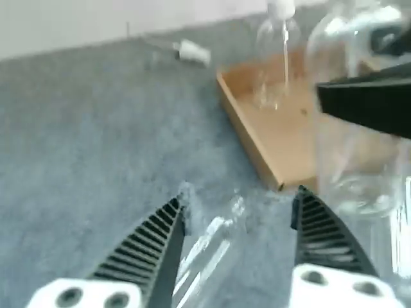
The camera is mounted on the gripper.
measured distance the spot at x=359, y=123 to the spot at x=91, y=191 (cm) = 26.5
the spot at x=276, y=267 camera distance (cm) = 24.0
estimated 3D distance, the spot at x=18, y=69 to the spot at x=276, y=267 (cm) = 44.7
shallower of the spot at x=302, y=164 and the spot at x=142, y=232 = spot at x=142, y=232
